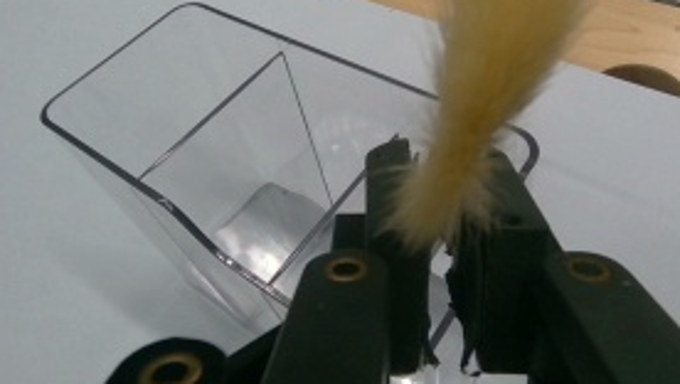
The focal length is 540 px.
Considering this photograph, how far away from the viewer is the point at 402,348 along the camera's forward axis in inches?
3.35

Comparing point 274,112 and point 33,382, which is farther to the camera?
point 33,382

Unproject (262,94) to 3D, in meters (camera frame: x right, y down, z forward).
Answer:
(-0.023, -0.030, 0.165)

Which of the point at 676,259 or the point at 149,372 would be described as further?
the point at 676,259

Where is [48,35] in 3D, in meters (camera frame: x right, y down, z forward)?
(-0.195, -0.106, 0.368)

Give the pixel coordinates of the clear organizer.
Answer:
(215, 163)

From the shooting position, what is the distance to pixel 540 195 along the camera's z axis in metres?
0.226

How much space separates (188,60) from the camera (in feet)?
0.611

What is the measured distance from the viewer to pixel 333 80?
0.513ft

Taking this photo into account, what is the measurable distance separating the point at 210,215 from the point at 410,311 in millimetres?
111

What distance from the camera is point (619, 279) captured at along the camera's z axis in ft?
0.224

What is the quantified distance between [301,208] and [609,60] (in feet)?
0.655

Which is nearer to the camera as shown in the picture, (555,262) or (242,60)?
(555,262)

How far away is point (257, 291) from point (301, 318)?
7.2 cm

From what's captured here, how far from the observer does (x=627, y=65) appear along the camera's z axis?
0.947 feet

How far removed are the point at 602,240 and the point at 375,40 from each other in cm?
17.0

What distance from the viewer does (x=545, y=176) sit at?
0.232m

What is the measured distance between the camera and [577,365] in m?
0.059
